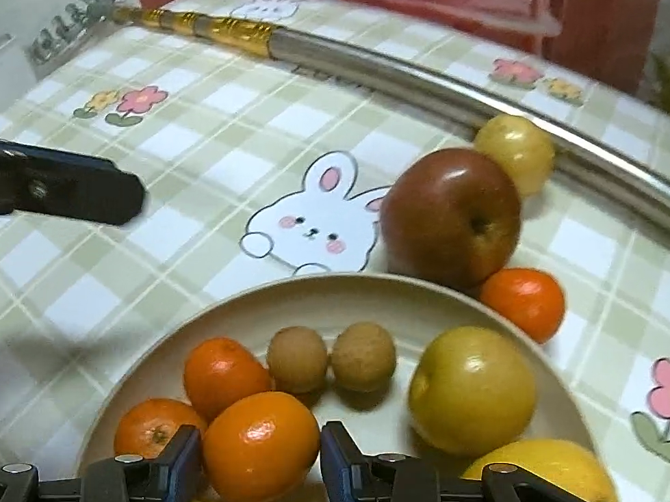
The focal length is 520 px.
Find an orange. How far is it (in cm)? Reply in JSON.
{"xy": [263, 444], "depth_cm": 13.8}
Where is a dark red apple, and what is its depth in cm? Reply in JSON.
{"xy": [449, 219], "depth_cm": 19.9}
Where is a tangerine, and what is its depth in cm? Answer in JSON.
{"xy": [525, 296], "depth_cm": 19.2}
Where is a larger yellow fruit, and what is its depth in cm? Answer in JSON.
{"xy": [472, 388], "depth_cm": 16.2}
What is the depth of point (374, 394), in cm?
20.9
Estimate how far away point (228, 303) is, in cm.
21.9
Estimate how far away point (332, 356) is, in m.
0.204
